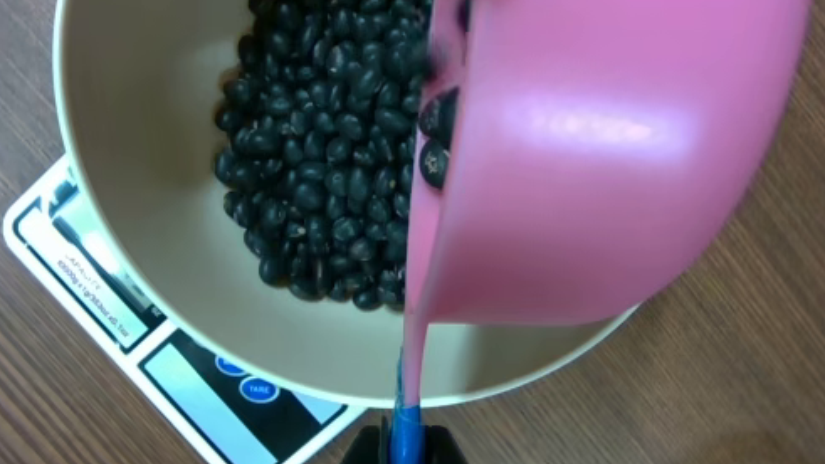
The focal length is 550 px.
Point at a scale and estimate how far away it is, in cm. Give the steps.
Pixel: (256, 427)
Edges: (11, 206), (308, 457)
Size in the image = √((308 − 11)² + (457 − 206)²) = 389 px
True size ≈ 15.2 cm
Depth = focal length × true size / size in the image = 550 × 15.2 / 389 = 21.5 cm
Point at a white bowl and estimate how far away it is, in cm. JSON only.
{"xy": [152, 4], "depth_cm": 15.3}
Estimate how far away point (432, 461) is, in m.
0.08
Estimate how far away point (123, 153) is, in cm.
14.5
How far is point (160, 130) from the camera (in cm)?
16.5
